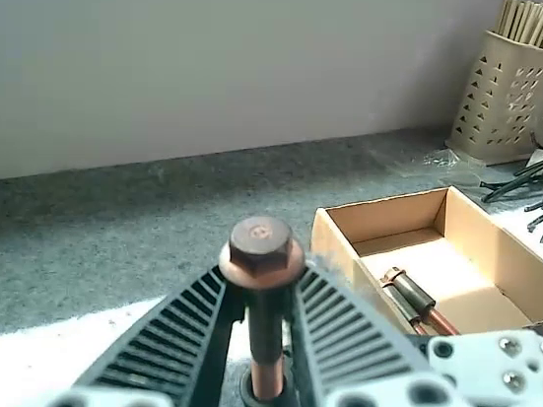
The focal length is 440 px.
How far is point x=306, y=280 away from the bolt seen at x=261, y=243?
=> 1.5 centimetres
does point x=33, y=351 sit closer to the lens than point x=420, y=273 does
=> yes
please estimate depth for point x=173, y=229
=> 42.4 centimetres
